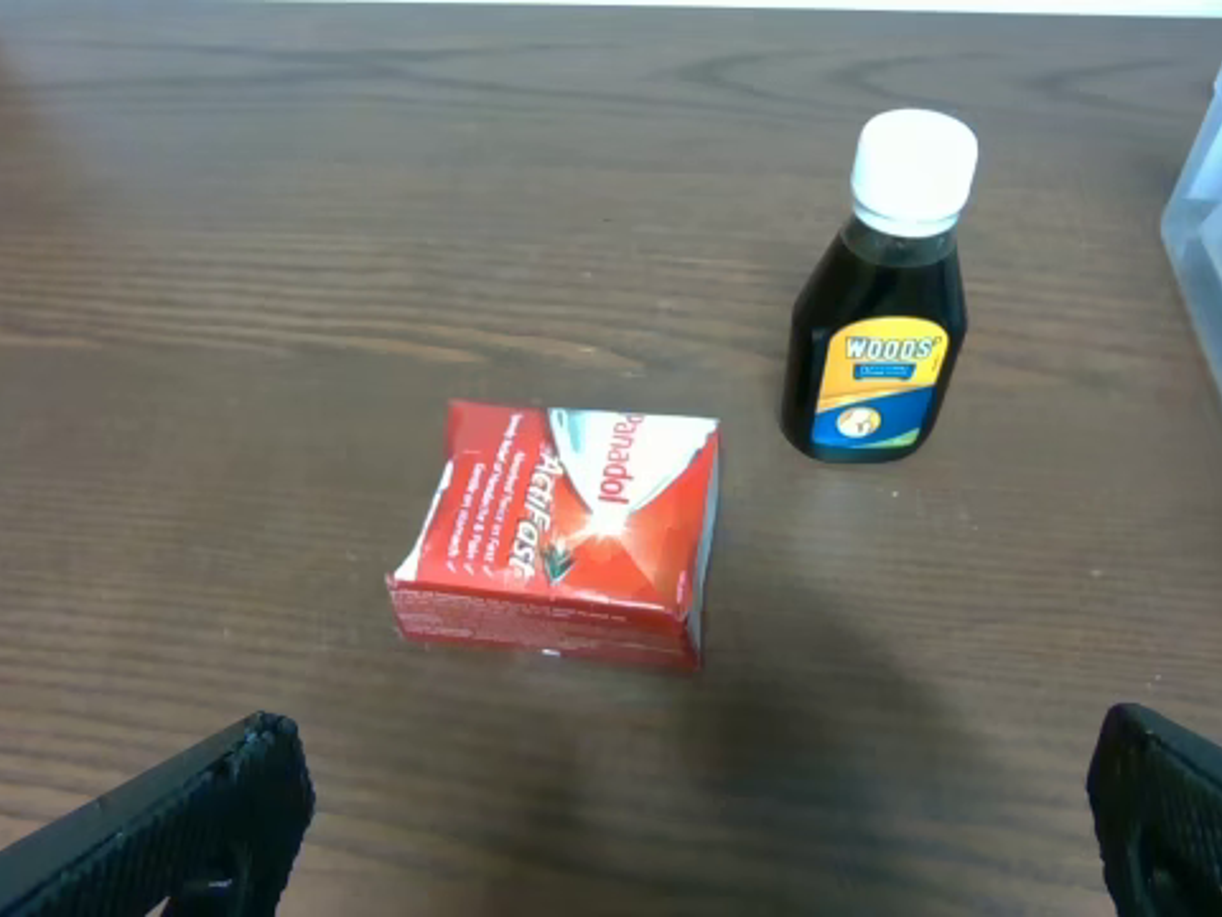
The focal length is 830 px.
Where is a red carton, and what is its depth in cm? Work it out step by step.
Pixel: (556, 564)
Endpoints: (427, 515), (708, 545)
Size in the image = √((708 − 427)² + (545 − 515)²) = 283 px
Physical size ≈ 7.8 cm
Distance = focal length × physical size ÷ size in the image = 830 × 7.8 ÷ 283 = 22.9 cm
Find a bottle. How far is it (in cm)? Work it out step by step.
Pixel: (879, 317)
Endpoints: (810, 277), (961, 295)
Size in the image = √((961 − 810)² + (295 − 277)²) = 152 px
Physical size ≈ 4.3 cm
Distance = focal length × physical size ÷ size in the image = 830 × 4.3 ÷ 152 = 23.5 cm
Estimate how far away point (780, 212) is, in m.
0.38
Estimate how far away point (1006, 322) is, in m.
0.33
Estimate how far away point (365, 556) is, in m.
0.26
